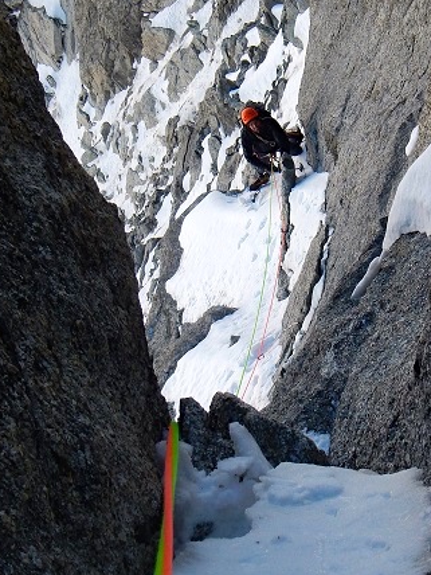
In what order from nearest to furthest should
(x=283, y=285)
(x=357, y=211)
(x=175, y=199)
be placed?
(x=357, y=211) → (x=283, y=285) → (x=175, y=199)

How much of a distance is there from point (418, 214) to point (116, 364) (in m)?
4.76

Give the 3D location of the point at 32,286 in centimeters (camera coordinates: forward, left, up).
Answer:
(408, 81, 0)

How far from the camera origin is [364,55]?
14454 millimetres

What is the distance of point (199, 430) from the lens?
243 inches

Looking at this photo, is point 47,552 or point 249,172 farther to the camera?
point 249,172

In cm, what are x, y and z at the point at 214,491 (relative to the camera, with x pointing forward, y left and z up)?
(530, 1, -119)

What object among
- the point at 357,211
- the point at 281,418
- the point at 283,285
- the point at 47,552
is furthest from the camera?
the point at 283,285

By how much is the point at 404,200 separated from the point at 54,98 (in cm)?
3155

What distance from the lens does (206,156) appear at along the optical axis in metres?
25.9

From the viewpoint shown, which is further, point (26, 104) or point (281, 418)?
point (281, 418)

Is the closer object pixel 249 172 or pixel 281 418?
pixel 281 418

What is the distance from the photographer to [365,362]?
8.00 metres

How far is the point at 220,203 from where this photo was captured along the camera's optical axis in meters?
22.6

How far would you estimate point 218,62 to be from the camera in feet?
91.1

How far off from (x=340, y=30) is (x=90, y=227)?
12427mm

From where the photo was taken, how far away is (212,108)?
25669 millimetres

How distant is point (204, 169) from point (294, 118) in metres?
6.48

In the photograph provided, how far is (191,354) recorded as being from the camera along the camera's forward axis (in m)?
19.1

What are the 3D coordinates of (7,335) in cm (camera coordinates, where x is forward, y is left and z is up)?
(373, 84, -19)

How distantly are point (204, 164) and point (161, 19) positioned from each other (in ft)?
30.4

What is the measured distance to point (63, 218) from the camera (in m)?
4.52

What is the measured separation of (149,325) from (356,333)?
581 inches
